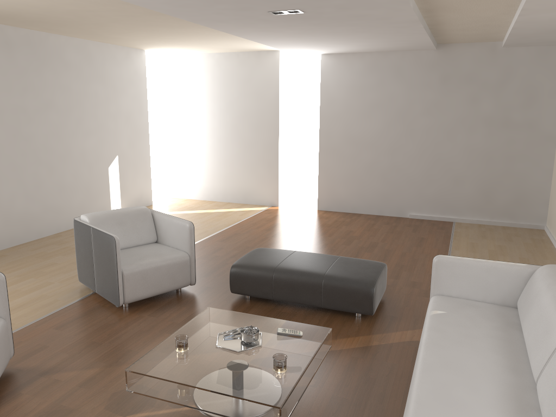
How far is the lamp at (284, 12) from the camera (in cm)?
426.5
